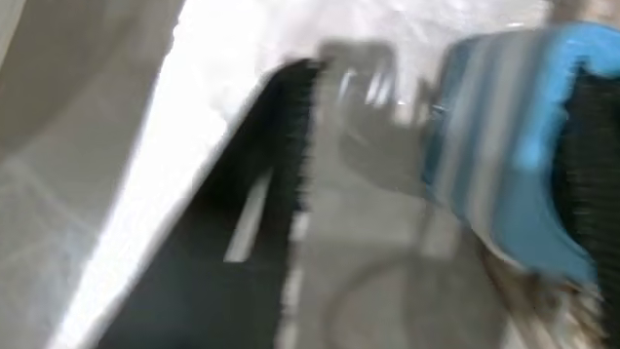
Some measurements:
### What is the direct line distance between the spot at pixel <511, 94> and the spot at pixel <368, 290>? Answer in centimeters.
20.3 cm

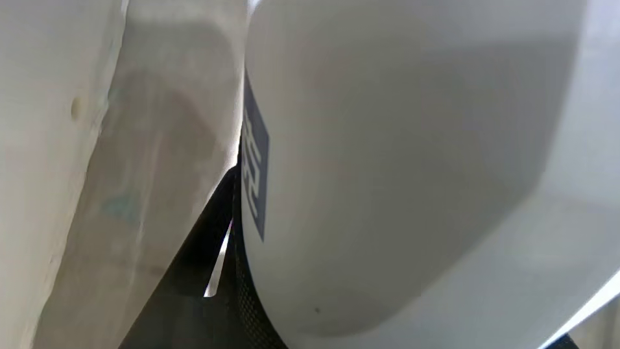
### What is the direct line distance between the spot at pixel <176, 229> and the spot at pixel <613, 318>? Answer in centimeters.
35.9 cm

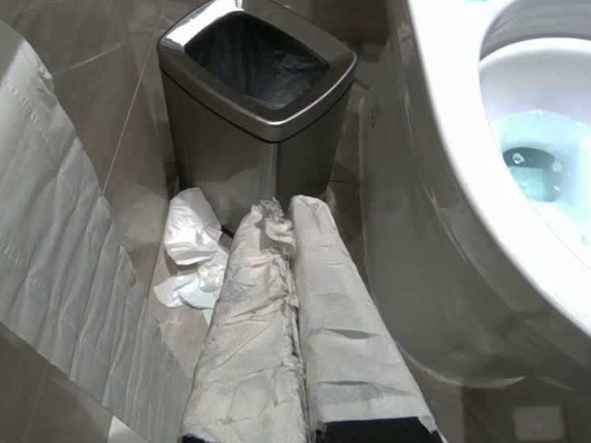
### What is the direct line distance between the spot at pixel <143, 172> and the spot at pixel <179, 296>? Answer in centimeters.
21.1 cm

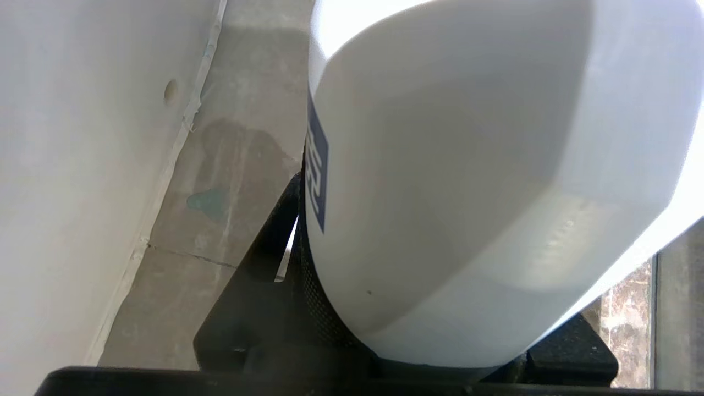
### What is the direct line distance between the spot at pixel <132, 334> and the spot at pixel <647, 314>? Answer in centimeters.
33.1 cm

